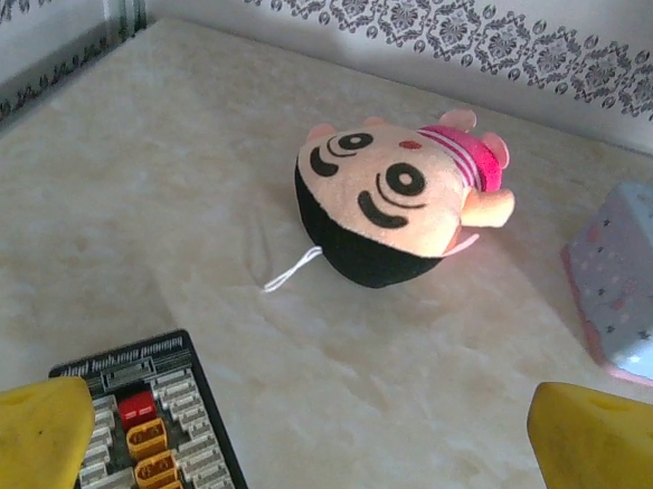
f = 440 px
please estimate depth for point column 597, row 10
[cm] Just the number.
47.7
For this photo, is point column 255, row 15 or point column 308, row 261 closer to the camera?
point column 308, row 261
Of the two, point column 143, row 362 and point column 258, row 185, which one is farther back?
point column 258, row 185
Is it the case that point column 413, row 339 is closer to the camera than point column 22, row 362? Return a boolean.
False
